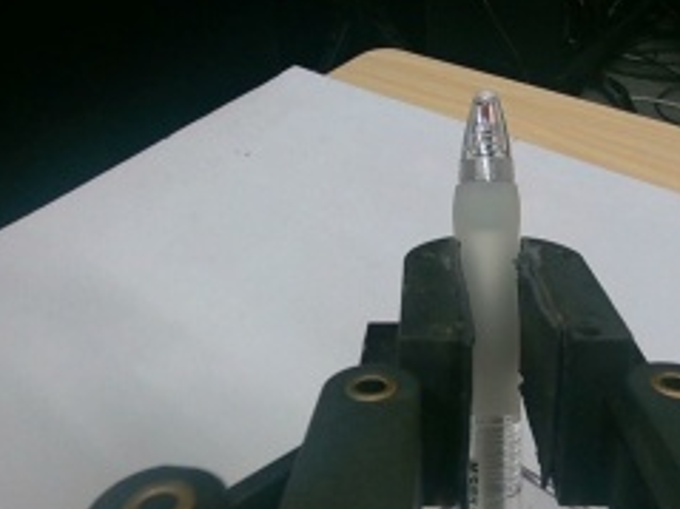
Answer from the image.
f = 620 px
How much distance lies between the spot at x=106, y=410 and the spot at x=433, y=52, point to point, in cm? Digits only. 138.8
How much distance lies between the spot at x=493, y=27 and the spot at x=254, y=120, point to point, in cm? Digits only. 113.2
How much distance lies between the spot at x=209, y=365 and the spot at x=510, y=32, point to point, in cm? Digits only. 133.9
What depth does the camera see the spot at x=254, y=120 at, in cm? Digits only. 43.3
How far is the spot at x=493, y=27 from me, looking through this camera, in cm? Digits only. 139.2
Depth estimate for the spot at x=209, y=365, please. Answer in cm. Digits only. 28.1
